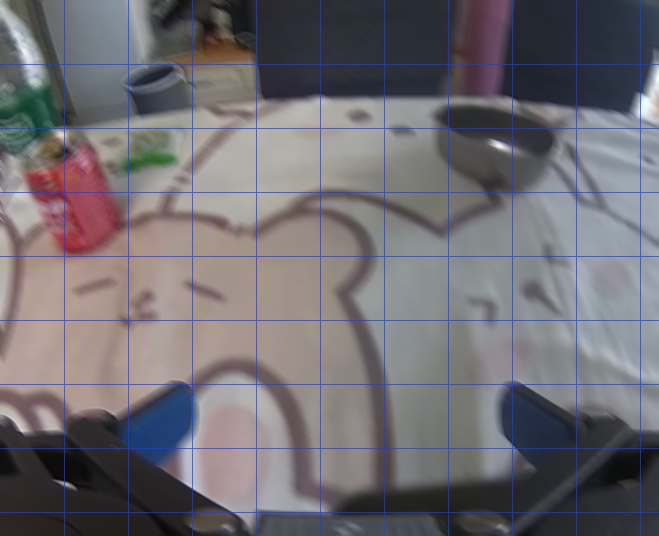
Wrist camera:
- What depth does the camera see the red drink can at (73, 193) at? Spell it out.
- Thirty-one centimetres.
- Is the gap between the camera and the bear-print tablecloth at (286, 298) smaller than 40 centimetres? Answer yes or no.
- Yes.
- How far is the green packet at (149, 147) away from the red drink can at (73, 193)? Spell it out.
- Fifteen centimetres.
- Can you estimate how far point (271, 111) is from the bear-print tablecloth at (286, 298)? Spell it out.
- Twenty-five centimetres.
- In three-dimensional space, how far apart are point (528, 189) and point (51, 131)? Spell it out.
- Forty-four centimetres.
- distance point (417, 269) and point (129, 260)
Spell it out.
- Twenty-two centimetres.
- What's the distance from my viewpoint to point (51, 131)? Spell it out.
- Thirty-five centimetres.
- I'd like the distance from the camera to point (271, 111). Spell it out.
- Forty-eight centimetres.
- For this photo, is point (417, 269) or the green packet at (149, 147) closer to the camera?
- Point (417, 269).
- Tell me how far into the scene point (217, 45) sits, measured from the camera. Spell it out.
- One hundred eighty-three centimetres.
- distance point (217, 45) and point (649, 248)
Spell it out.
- One hundred ninety-five centimetres.
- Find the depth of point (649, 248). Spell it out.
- Thirty-four centimetres.
